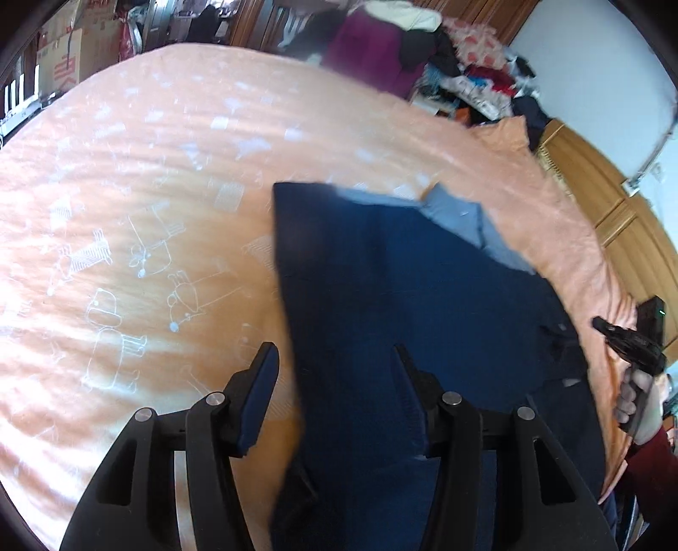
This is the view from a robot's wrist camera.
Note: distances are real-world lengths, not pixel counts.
Question: How far does the point at x=173, y=93 sit from the point at x=396, y=341?
Answer: 45 centimetres

Question: Can you tell me which is farther away, the point at x=172, y=410 or the point at x=396, y=341?
Answer: the point at x=396, y=341

Question: What's the distance to the point at x=329, y=137 from the camera position?
Answer: 32 centimetres

Question: What depth does the camera see the point at x=173, y=93 at?
Answer: 26 centimetres

Question: Could you check which is nearer to the camera, the point at x=419, y=139 or the point at x=233, y=121?
Answer: the point at x=233, y=121

